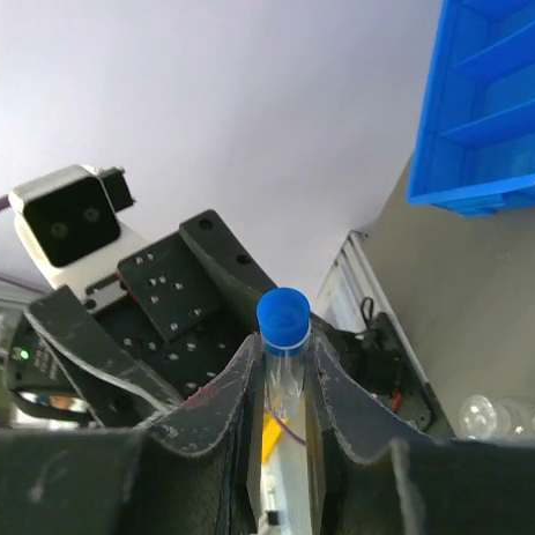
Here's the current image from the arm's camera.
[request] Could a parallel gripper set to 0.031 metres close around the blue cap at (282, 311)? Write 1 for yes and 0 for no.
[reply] 1
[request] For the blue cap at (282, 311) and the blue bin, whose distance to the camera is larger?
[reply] blue bin
